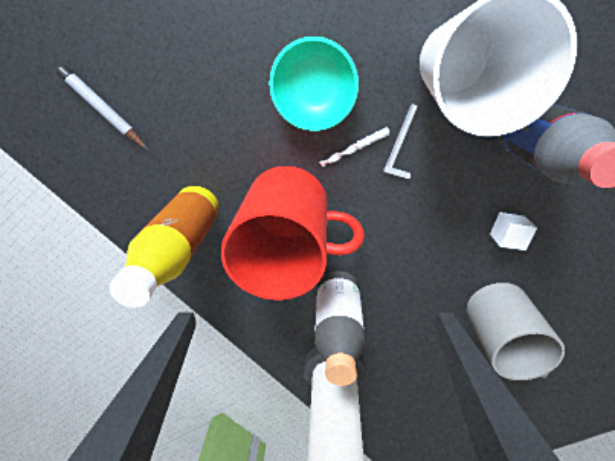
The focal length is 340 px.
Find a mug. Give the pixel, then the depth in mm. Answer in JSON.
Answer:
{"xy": [283, 243], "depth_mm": 397}

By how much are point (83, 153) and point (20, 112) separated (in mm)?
68

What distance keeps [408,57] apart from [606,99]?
0.199m

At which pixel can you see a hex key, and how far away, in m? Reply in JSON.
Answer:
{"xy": [399, 145], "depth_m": 0.343}

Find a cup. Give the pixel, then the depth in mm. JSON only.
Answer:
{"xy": [501, 60], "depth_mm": 280}

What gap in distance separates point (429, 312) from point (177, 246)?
33.3 cm

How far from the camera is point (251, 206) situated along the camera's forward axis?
0.294 m

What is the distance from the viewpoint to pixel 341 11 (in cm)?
29.2

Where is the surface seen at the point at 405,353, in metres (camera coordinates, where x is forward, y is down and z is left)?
(0.502, 0.177, -0.143)

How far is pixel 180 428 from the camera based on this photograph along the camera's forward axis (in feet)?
5.943

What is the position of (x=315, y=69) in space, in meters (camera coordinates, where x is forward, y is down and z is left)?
(0.314, -0.153, -0.008)

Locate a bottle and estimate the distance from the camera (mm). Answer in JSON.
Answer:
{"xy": [165, 246], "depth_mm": 295}

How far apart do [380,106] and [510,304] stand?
0.275 metres

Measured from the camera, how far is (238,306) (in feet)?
1.558

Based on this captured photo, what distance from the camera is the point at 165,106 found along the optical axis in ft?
1.131

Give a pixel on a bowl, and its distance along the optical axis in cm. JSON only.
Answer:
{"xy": [313, 83], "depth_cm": 32.0}

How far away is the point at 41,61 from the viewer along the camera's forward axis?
0.331 meters

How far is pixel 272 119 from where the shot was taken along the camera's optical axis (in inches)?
13.56

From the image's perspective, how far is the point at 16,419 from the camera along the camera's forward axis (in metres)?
1.847
